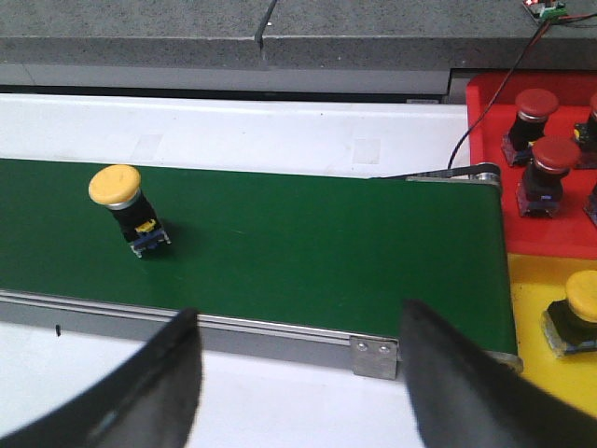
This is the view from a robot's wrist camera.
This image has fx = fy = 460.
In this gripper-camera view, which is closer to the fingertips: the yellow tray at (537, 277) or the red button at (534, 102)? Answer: The yellow tray.
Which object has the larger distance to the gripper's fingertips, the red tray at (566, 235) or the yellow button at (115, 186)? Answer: The red tray.
